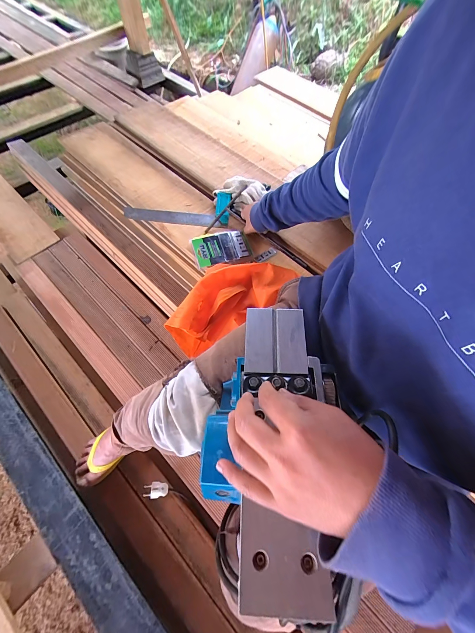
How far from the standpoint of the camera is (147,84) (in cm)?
189.6

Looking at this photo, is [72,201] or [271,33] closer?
[72,201]

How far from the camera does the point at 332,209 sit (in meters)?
0.466

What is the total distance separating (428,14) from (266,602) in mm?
459

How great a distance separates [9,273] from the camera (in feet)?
3.522

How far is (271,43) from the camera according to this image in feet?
6.602

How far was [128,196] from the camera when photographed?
782 millimetres

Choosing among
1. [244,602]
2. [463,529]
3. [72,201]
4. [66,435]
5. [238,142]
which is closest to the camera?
[463,529]

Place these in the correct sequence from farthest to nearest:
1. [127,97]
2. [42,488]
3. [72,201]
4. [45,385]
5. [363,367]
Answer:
[127,97] > [72,201] > [45,385] > [42,488] > [363,367]

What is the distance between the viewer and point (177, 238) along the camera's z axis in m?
0.706

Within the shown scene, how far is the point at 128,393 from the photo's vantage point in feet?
2.576

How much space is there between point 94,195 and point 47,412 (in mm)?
735

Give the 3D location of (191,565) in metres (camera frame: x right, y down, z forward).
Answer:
(-0.114, 0.619, 0.625)

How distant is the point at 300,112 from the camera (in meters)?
1.077

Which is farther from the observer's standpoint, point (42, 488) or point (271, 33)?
point (271, 33)

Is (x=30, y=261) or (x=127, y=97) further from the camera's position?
(x=127, y=97)

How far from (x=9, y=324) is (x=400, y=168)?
1.201 metres

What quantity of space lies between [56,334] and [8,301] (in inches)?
11.68

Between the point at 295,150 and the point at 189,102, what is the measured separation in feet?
1.629

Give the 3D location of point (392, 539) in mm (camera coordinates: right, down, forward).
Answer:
(98, 142, 160)

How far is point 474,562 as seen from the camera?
14.4cm

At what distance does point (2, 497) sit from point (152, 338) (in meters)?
1.438

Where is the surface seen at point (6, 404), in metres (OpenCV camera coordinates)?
(-0.665, 0.252, 0.725)
